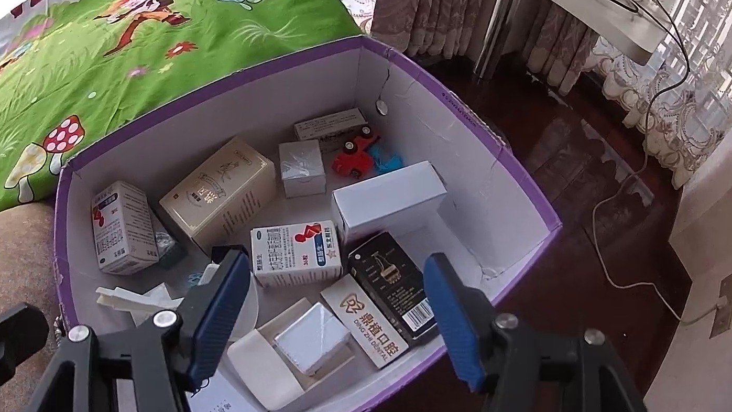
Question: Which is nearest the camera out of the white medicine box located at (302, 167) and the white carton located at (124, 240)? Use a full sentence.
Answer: Comparing the white medicine box located at (302, 167) with the white carton located at (124, 240), the nearer to the camera is the white carton.

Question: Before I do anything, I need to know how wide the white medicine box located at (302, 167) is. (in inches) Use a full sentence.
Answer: From the image, the width of the white medicine box located at (302, 167) is estimated at 1.6 in.

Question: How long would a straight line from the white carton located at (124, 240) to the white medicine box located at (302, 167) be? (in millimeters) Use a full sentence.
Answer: Going straight from the white carton located at (124, 240) to the white medicine box located at (302, 167) covers 169 mm.

